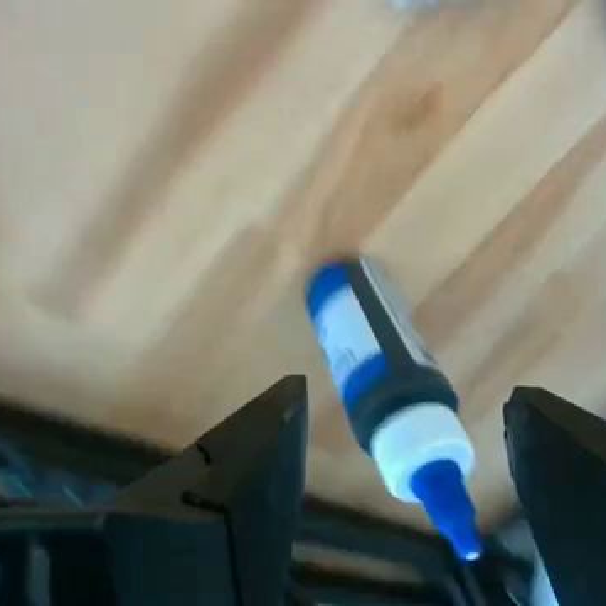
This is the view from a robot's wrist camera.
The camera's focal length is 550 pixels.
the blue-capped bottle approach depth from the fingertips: 0.057 meters.
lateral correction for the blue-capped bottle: Left 0.003 meters.
